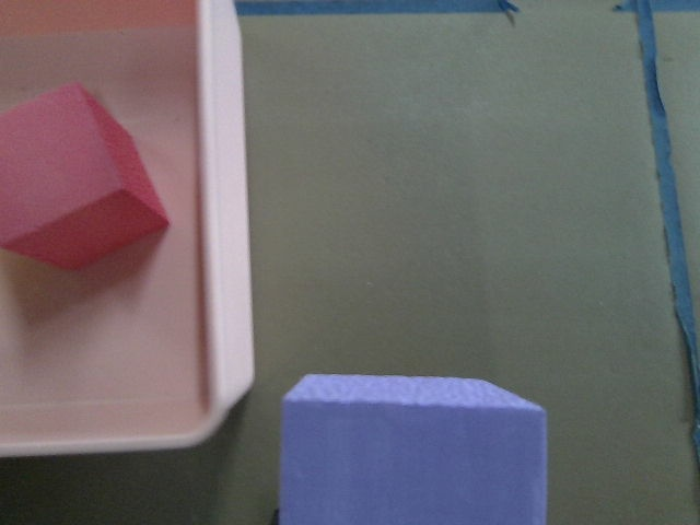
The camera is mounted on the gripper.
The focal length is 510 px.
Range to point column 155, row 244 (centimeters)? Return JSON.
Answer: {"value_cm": 28.8}
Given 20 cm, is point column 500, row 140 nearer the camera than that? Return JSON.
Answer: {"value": false}
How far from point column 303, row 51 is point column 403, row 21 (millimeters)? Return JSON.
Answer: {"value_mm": 65}
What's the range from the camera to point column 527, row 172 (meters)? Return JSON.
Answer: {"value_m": 0.297}
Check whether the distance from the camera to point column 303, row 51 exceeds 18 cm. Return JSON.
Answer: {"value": true}
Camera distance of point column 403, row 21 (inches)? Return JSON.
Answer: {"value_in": 12.4}
